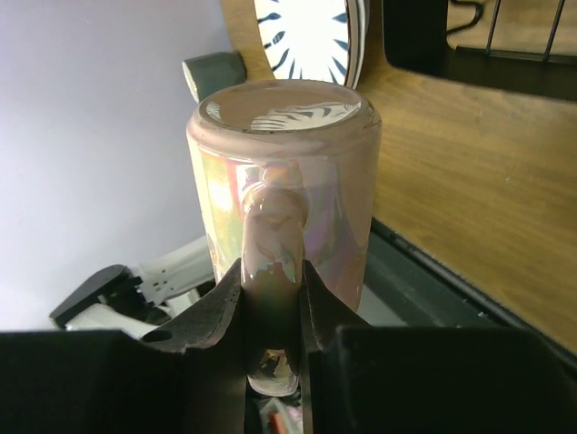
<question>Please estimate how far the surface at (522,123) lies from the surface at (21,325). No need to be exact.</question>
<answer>~110 cm.</answer>
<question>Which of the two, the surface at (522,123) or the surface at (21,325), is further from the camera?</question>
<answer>The surface at (21,325).</answer>
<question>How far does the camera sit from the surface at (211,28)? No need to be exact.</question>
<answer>~77 cm.</answer>
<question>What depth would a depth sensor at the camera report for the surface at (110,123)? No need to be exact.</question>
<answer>~77 cm.</answer>
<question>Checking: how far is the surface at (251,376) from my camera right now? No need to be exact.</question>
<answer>~12 cm.</answer>
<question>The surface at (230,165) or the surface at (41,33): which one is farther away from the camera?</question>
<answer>The surface at (41,33).</answer>
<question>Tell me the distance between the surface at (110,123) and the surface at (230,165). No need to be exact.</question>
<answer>~76 cm.</answer>
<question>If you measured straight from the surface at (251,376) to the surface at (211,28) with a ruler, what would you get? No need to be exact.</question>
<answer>~81 cm.</answer>
